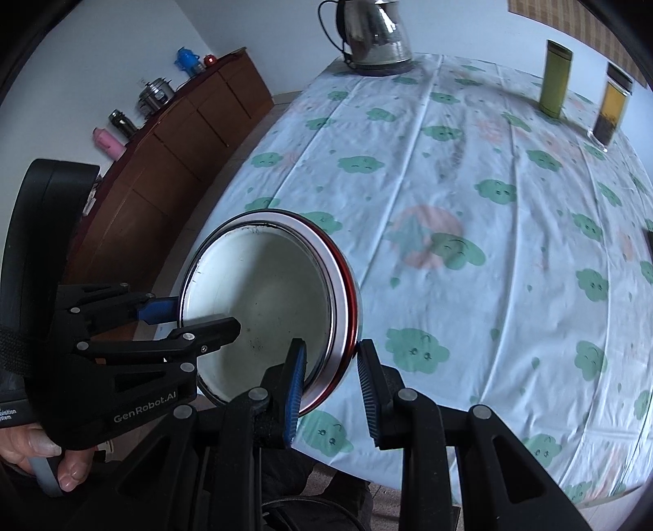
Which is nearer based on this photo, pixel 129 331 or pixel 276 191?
pixel 276 191

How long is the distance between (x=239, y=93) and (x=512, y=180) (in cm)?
234.3

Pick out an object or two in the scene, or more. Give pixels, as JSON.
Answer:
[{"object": "kettle", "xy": [371, 34]}, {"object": "green tumbler", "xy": [555, 80]}, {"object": "tea jar", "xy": [612, 110]}]

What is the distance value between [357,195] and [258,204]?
163mm

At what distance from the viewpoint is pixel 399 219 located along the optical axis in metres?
0.297

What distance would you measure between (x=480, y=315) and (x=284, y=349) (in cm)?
20.1

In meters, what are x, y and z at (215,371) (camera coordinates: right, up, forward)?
(-0.076, -0.060, 0.149)

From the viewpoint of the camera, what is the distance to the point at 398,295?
0.865 ft

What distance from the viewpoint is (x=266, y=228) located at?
13.7 cm

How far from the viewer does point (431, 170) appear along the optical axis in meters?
0.310

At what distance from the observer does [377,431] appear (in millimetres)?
68

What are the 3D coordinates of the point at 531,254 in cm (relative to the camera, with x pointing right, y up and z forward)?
(24.3, 3.2, 22.9)

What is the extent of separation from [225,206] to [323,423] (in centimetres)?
37.5

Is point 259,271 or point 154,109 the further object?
point 154,109

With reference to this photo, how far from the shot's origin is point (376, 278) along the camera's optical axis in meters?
0.279

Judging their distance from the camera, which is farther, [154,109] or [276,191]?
[154,109]

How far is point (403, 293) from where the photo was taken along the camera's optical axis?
0.263m

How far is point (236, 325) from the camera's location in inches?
6.39
